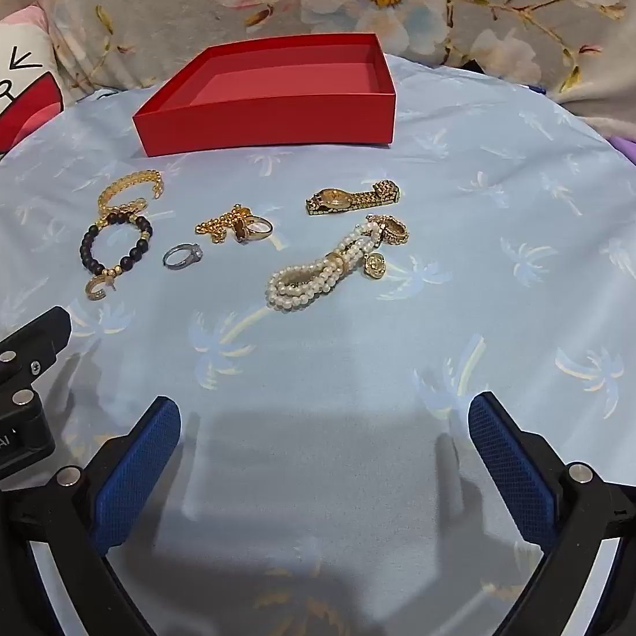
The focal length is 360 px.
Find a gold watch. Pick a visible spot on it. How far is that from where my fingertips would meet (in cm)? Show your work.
Where the fingertips would meet: at (328, 399), depth ~ 12.9 cm
Gold watch: at (353, 199), depth ~ 23.2 cm
Ahead = object depth - fingertip depth = 23.2 - 12.9 = 10.3 cm
Right of the fingertips ~ 1.7 cm
Down from the fingertips ~ -10.4 cm
Straight-line distance = sqrt(ahead**2 + right**2 + down**2) = sqrt(10.3**2 + 1.7**2 + (-10.4)**2) = 14.7 cm
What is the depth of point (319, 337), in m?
0.162
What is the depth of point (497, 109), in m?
0.351
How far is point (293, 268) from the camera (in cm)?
17.7
